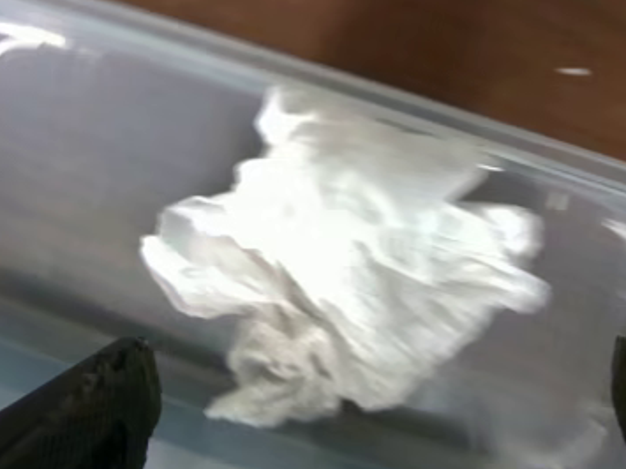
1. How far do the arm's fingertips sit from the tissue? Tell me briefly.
I estimate 10.6 cm.
